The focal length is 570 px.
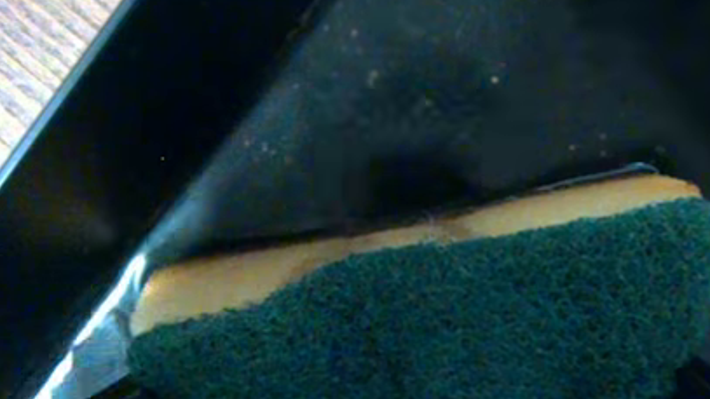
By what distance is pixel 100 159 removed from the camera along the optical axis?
7.9cm

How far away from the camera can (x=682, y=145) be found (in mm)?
100

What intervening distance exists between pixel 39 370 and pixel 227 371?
0.160ft

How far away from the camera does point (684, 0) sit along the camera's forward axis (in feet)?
0.318

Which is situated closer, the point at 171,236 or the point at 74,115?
the point at 74,115

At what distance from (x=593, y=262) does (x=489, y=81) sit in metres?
0.042

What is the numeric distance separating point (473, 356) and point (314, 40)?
0.060 m

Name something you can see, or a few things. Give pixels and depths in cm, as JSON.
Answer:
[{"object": "sponge", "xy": [426, 337], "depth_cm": 7.7}]

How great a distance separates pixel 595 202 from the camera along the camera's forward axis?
0.252 feet

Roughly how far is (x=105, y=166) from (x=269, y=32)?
3.3 centimetres

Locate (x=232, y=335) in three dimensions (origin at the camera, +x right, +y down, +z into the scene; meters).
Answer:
(-0.016, 0.018, 0.079)

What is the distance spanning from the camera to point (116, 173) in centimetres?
8.5

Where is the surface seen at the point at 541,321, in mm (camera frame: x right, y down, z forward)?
(26, 17, 76)

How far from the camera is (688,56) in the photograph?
98 millimetres

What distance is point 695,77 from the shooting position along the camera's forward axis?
0.098 m

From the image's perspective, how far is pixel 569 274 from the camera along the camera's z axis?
7.4 cm

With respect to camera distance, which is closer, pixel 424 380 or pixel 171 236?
pixel 424 380
